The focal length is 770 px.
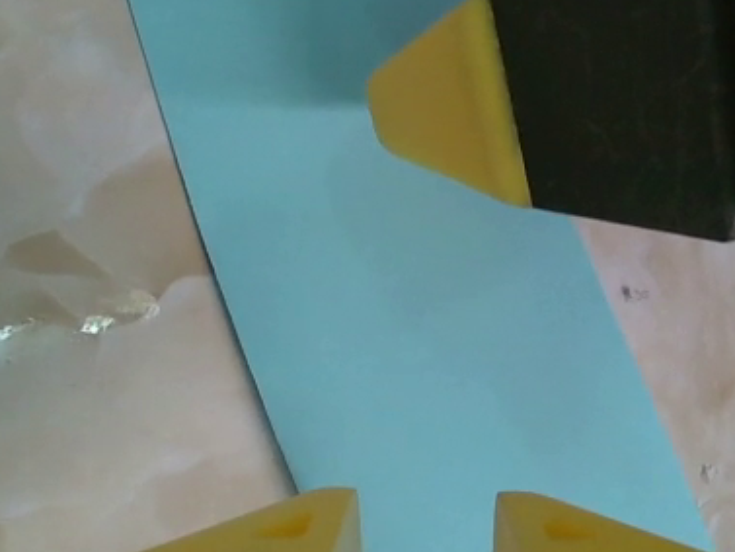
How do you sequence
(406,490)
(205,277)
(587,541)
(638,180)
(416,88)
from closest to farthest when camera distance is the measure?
(587,541) < (638,180) < (416,88) < (205,277) < (406,490)

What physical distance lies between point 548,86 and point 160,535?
104mm

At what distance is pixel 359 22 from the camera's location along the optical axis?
185 millimetres

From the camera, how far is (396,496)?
177mm

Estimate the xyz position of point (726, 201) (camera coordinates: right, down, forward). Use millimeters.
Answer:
(52, -11, 108)

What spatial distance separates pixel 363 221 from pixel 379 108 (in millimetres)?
39

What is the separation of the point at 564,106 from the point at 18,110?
9.3cm

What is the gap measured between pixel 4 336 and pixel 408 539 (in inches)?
3.84

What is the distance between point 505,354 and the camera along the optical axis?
0.671ft

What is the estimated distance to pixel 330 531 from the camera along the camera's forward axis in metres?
0.08

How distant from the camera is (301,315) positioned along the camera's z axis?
0.17 m

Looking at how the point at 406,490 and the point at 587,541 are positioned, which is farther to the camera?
the point at 406,490

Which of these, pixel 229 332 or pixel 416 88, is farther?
pixel 229 332

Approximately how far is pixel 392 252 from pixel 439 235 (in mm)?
16

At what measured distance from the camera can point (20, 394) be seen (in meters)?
0.13

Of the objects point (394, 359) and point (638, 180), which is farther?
point (394, 359)

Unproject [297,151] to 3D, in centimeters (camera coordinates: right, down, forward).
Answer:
(-1.5, -2.8, 17.0)

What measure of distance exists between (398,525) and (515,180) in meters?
0.09

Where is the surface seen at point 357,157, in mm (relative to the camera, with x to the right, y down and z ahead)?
(-2, -28, 180)

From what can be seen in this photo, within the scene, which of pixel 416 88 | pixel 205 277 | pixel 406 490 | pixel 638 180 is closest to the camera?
pixel 638 180

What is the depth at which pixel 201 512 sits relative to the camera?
0.15 meters

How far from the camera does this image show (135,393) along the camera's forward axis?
0.14m

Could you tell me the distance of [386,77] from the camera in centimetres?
14.0
